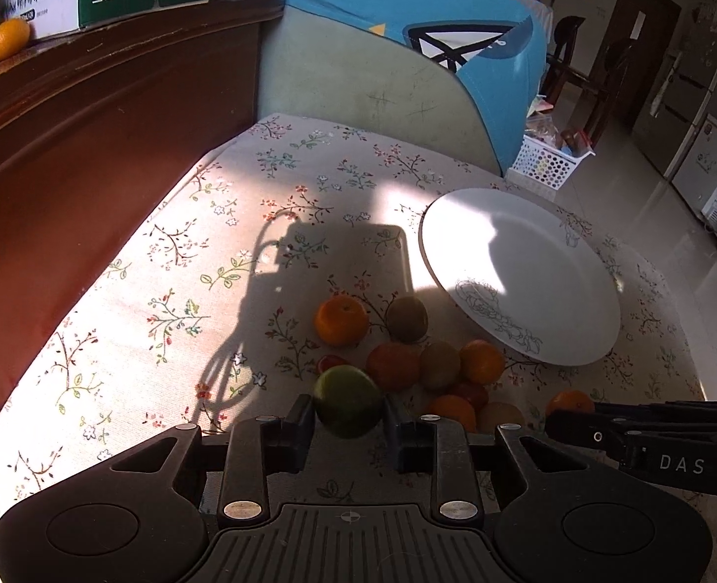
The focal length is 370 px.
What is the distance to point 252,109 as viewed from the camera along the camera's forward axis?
0.38 metres

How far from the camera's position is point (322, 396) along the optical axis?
0.13 meters

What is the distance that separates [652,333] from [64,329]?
0.51 m

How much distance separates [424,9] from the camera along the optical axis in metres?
0.28

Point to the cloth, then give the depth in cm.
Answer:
(154,269), 23.1 cm

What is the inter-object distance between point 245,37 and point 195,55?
0.08m

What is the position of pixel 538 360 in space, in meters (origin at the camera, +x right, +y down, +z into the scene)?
(0.120, 0.044, 0.222)

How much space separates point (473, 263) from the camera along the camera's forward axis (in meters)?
0.28

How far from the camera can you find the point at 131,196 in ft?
0.79

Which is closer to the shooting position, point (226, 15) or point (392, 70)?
point (226, 15)

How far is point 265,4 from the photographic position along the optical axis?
0.27 metres

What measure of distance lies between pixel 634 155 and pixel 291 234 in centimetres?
315.4

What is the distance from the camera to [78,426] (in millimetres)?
150

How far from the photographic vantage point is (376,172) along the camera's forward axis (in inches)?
13.68

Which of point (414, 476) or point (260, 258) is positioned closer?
point (414, 476)

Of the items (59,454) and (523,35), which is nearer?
(59,454)

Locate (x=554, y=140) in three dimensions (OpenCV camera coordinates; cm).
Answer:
(67.4, -52.9, 106.7)

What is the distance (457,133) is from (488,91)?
6.2 cm
